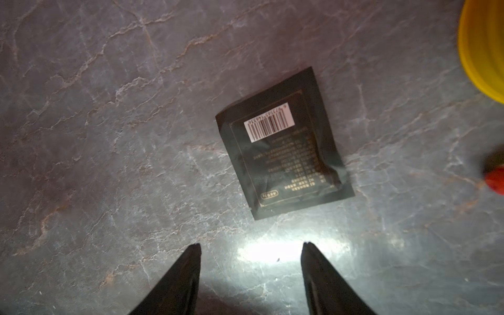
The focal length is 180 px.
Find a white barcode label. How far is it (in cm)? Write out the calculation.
Location: (269, 123)
Edge pixels: (247, 132), (291, 113)
Size in the image = sqrt((291 - 247)^2 + (132 - 113)^2) = 48 px
Actual size ≈ 3.6 cm
Depth = focal length * actual size / size in the image = 180 * 3.6 / 48 = 13.5 cm
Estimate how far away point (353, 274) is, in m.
0.144
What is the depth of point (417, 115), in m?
0.115
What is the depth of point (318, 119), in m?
0.129
